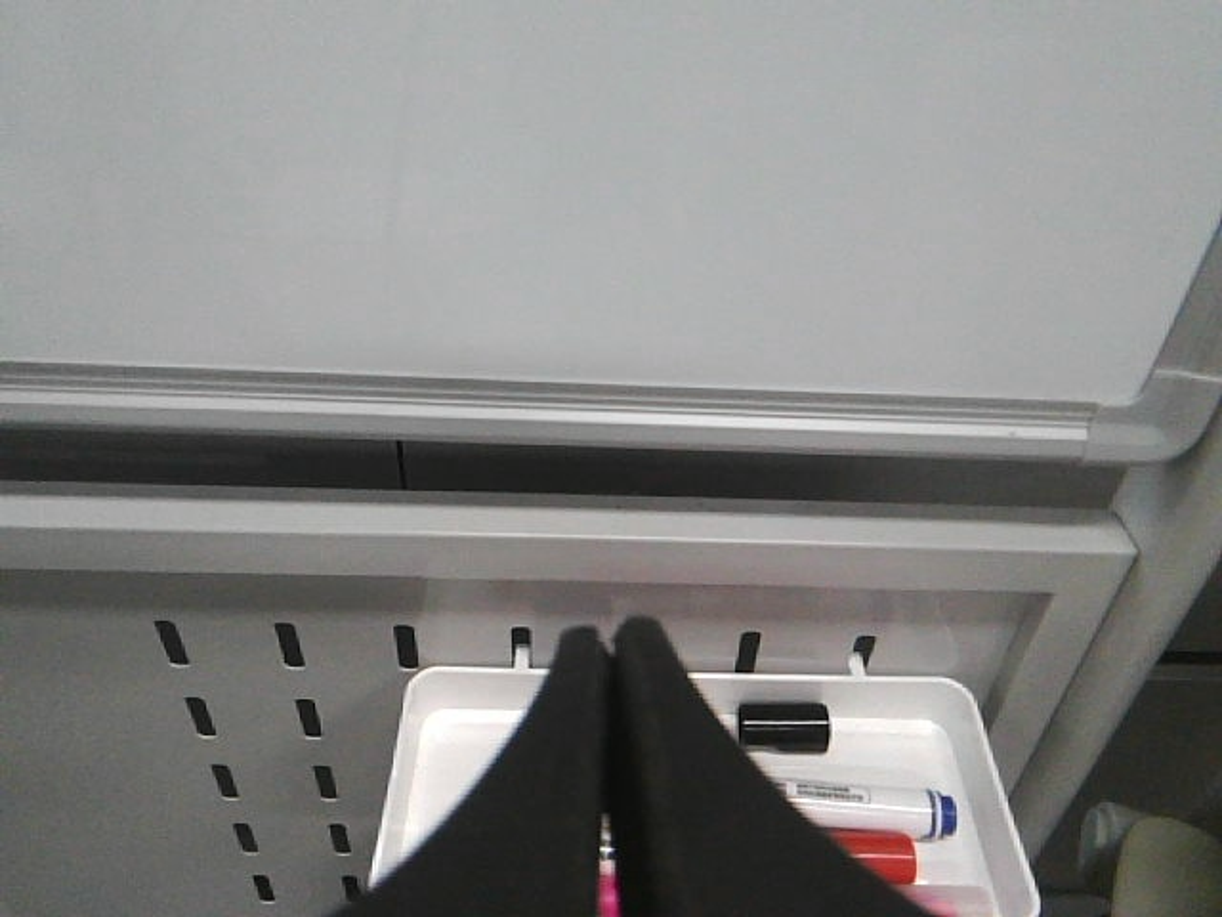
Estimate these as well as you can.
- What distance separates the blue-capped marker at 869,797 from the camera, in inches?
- 12.1in
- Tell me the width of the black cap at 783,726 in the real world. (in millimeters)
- 17mm
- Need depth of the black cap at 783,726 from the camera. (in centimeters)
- 32.3cm
